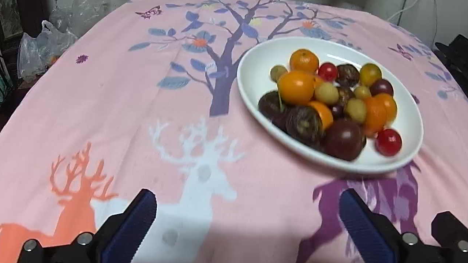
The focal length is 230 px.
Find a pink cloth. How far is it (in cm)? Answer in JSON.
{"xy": [127, 98], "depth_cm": 25.8}
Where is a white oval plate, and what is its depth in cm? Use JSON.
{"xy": [253, 79], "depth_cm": 28.3}
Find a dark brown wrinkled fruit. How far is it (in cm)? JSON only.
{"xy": [342, 141], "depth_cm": 18.2}
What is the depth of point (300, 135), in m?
0.198
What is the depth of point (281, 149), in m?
0.227
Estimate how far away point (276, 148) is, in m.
0.228
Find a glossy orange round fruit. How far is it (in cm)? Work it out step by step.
Position in the image: (304, 60)
Edges: (290, 57), (319, 63)
Span in pixels = √((319 - 290)² + (63 - 57)²) = 30 px
Real span ≈ 4.2 cm
Depth = focal length × real span / span in pixels = 230 × 4.2 / 30 = 32.2 cm
